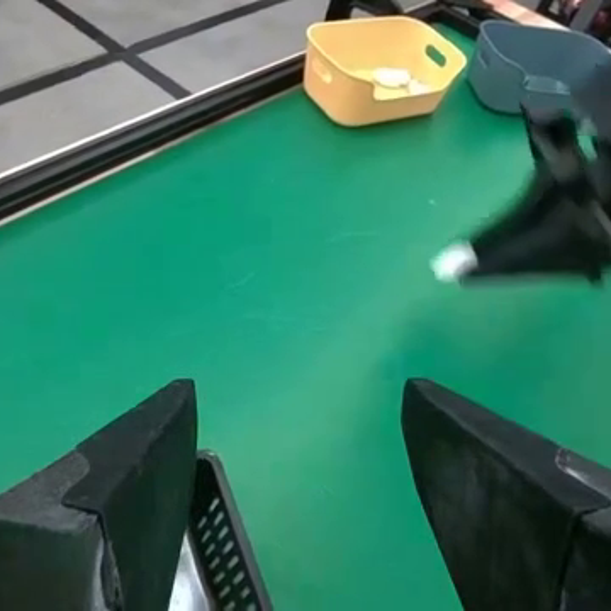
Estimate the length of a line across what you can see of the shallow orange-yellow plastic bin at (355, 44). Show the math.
True span: about 16.8 cm
Edges: (304, 71), (459, 71)
Apparent span = 459 - 304 = 155 px
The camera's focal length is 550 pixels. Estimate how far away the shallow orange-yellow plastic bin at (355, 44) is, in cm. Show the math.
Depth = focal length * true span / apparent span = 550 * 16.8 / 155 = 59.6 cm
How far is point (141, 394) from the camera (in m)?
0.344
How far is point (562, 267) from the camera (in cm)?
33.8
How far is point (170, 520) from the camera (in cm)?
8.3
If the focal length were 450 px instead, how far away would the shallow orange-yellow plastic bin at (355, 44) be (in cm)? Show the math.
Depth = focal length * true span / apparent span = 450 * 16.8 / 155 = 48.8 cm
